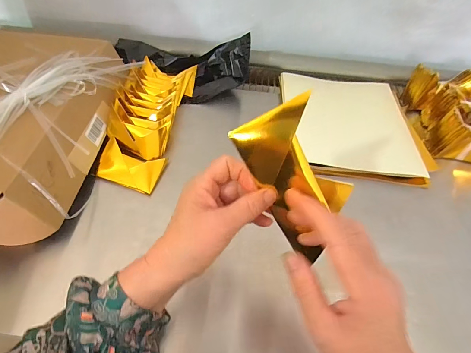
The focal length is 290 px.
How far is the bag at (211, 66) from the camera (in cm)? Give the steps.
Edges: (114, 48), (250, 41)
Real size ≈ 27.3 cm
Size in the image = √((250 - 114)² + (48 - 41)²) = 136 px
Distance = focal length · real size / size in the image = 290 · 27.3 / 136 = 58.2 cm
